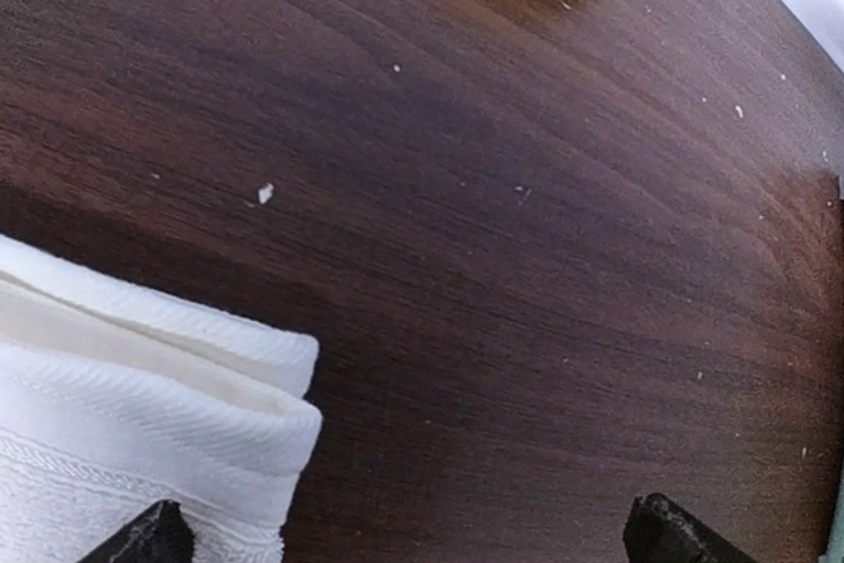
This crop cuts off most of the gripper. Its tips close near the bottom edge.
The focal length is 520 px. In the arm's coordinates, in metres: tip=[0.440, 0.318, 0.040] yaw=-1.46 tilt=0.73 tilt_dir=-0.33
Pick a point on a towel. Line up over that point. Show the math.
Towel: pixel (79, 396)
Spot straight below the gripper: (373, 507)
Gap right in the picture ≈ -0.065 m
Gap up in the picture ≈ 0.026 m
Picture right, in the arm's axes = (cos(yaw), sin(yaw)) = (cos(-1.46), sin(-1.46)) = (0.111, -0.994)
Picture up, in the arm's axes = (-sin(yaw), cos(yaw)) = (0.994, 0.111)
Move = gap right · picture right + gap up · picture up = -0.065 · (0.111, -0.994) + 0.026 · (0.994, 0.111) = (0.019, 0.067) m
New position = tip + move = (0.440, 0.318) + (0.019, 0.067) = (0.459, 0.385) m
Distance to move = √(0.019² + 0.067²) = 0.070 m
Lined up already (within 0.02 m)? 0.070 ≥ 0.02, so no
